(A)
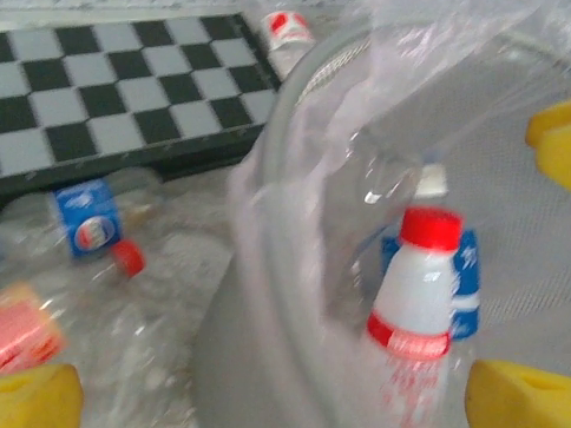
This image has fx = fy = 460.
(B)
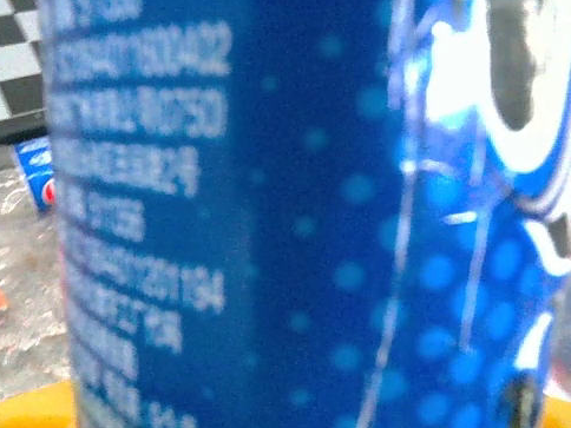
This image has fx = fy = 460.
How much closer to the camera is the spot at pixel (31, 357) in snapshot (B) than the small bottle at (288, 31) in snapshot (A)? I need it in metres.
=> 0.208
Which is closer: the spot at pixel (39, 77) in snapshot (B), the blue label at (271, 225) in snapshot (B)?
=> blue label at (271, 225) in snapshot (B)
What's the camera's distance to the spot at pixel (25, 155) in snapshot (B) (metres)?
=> 0.336
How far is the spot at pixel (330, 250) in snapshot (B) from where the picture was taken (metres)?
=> 0.045
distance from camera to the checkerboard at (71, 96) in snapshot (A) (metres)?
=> 0.418
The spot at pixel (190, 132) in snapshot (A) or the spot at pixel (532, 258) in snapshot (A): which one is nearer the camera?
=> spot at pixel (532, 258) in snapshot (A)
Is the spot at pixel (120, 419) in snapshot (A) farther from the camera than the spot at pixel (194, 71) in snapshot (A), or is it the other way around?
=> spot at pixel (194, 71) in snapshot (A)
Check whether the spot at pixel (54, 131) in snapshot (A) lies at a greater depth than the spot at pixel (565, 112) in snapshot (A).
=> Yes.
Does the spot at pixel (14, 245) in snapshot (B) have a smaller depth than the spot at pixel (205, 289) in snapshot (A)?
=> Yes.
